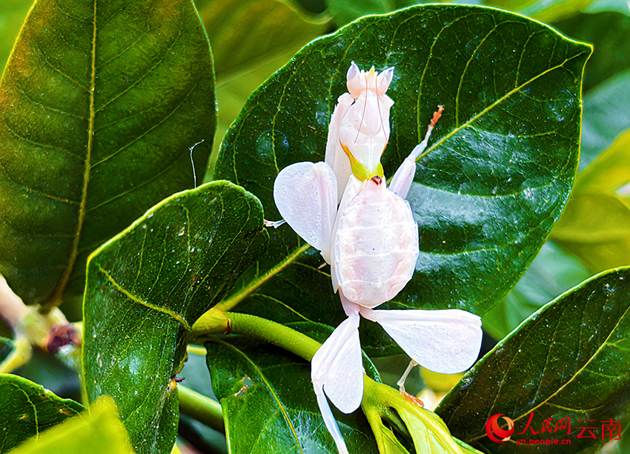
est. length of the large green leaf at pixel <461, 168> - 80 mm
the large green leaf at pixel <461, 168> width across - 56 mm
